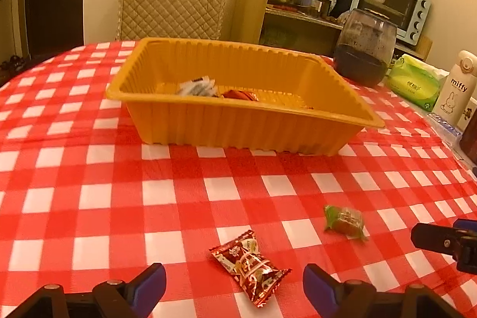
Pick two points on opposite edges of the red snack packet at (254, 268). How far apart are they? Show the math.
Physical span ≈ 4.7 cm
Opposite edges: (228, 242), (275, 290)
Span in the image = sqrt((275 - 228)^2 + (290 - 242)^2) = 67 px
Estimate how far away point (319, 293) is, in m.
0.110
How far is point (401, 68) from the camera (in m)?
0.562
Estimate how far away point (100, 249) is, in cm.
19.1
